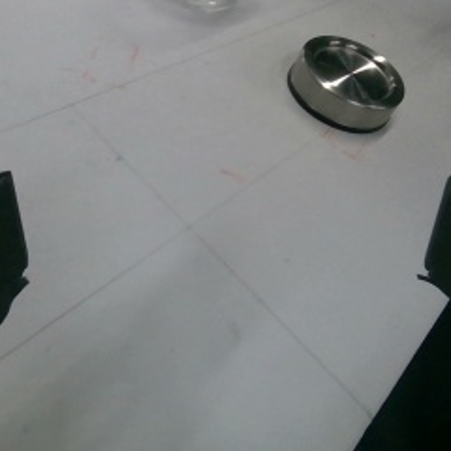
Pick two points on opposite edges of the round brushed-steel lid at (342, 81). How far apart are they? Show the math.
Actual span ≈ 6.8 cm
Edges: (299, 55), (392, 113)
Apparent span = √((392 - 299)² + (113 - 55)²) = 110 px
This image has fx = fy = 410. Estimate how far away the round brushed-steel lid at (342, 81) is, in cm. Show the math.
Distance from the camera = focal length · actual span / apparent span = 410 · 6.8 / 110 = 25.3 cm
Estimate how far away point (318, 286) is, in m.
0.187
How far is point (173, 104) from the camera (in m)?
0.233
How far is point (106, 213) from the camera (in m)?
0.182
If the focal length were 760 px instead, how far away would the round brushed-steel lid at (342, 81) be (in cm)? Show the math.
Distance from the camera = focal length · actual span / apparent span = 760 · 6.8 / 110 = 47.0 cm
